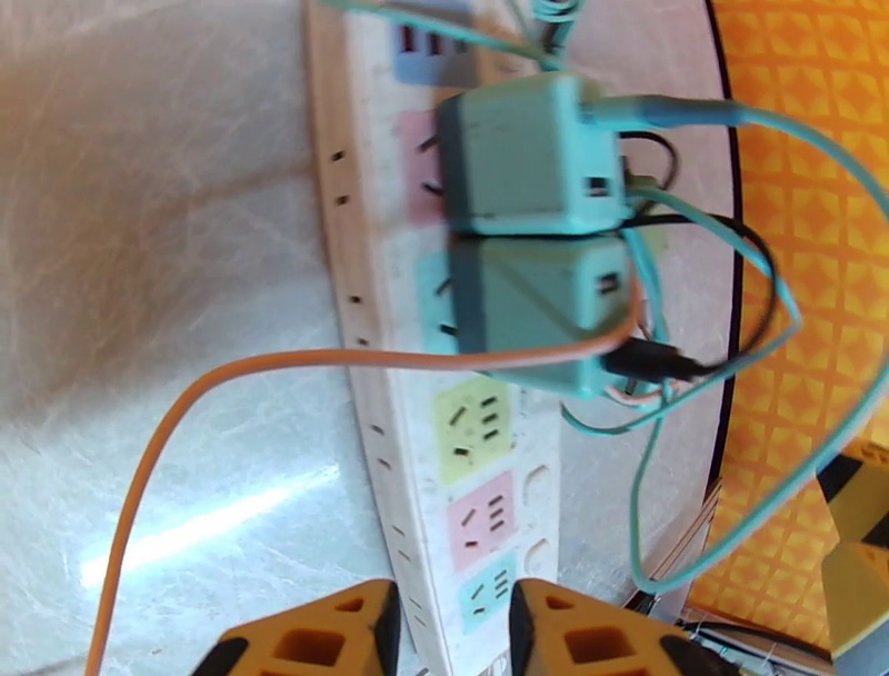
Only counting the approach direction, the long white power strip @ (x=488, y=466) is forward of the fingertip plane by 3 inches.
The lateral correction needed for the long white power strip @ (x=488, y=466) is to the right.
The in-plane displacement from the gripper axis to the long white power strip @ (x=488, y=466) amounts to 1 inch right and 1 inch down.
